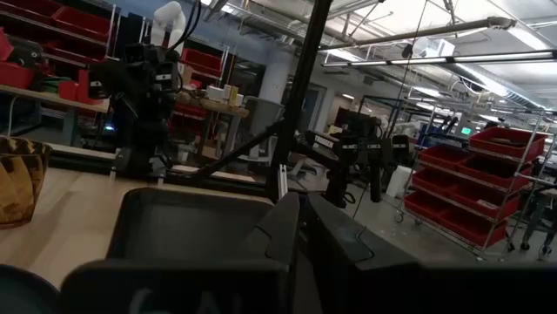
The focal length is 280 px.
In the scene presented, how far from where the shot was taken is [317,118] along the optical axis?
5094mm

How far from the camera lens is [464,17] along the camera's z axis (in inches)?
146.20

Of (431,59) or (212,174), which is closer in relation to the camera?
(212,174)

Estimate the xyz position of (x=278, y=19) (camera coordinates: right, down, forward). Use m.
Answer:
(-0.041, -2.328, 4.673)

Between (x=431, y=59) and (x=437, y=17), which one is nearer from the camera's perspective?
(x=437, y=17)

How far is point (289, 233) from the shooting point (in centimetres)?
7.2

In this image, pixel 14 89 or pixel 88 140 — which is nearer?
pixel 14 89

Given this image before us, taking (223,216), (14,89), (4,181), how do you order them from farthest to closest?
(14,89) → (223,216) → (4,181)

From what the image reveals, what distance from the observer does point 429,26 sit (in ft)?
13.379

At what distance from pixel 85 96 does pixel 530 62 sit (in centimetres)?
549.3

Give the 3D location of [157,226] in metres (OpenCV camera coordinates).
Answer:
(-0.214, 0.116, 0.487)

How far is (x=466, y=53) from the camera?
4.390 m

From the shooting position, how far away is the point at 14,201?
38.1cm

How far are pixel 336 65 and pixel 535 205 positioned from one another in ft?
11.209

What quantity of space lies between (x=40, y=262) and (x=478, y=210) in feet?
9.230

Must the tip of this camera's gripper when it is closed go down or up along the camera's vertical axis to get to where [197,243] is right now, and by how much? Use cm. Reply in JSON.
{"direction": "down", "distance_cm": 12.2}

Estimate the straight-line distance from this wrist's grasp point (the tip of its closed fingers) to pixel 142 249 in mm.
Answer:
388

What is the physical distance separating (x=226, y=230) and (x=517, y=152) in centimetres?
273.2

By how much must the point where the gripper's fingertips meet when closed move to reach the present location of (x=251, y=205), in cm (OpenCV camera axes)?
(-8.1, 9.5, 59.5)

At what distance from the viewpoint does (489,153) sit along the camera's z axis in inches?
95.94

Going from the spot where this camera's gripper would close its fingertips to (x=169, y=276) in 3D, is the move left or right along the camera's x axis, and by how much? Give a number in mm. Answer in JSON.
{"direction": "left", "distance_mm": 23}

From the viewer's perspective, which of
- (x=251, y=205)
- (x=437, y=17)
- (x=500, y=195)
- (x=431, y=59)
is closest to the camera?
(x=251, y=205)

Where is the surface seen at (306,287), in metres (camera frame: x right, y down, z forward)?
(0.041, 0.199, 0.438)

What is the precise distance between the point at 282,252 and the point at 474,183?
3.027m

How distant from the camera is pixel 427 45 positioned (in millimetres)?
4515

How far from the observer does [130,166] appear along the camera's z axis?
66.7 centimetres

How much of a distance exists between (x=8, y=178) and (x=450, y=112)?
5.555 m
